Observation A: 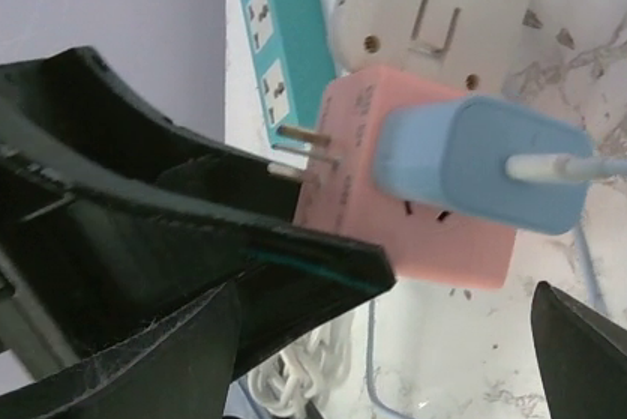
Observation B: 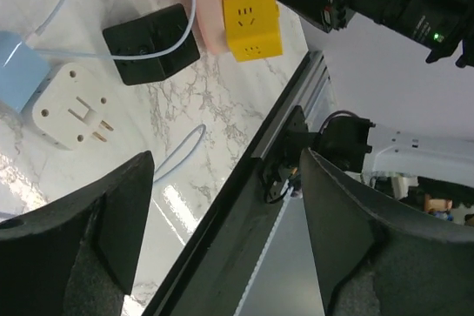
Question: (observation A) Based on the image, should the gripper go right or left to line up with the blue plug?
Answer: right

